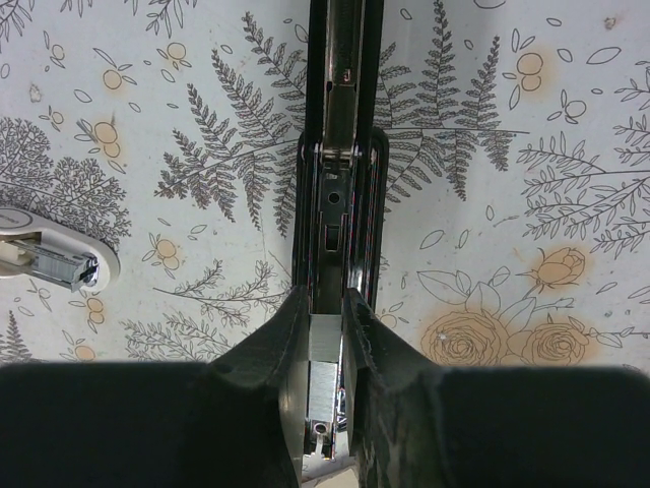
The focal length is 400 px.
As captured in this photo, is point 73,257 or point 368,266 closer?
point 368,266

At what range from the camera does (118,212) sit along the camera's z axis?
19.6cm

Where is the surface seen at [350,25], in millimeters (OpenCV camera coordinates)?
(7, -72, 128)

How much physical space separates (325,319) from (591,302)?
0.383 feet

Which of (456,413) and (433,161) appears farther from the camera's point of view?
(433,161)

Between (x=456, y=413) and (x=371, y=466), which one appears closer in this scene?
(x=456, y=413)

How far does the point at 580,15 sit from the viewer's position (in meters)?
0.138

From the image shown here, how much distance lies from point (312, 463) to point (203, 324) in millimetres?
106

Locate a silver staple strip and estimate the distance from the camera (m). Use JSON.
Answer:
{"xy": [325, 340], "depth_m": 0.169}

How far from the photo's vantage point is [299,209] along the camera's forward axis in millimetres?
161

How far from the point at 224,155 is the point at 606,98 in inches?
6.01

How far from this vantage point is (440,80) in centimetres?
15.2

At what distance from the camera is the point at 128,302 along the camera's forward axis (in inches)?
8.44

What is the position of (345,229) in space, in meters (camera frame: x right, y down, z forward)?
(0.006, -0.007, 0.151)

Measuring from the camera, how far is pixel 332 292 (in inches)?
6.34

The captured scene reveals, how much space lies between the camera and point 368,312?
0.116m

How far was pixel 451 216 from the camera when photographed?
0.170 metres

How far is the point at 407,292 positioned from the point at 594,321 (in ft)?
0.273
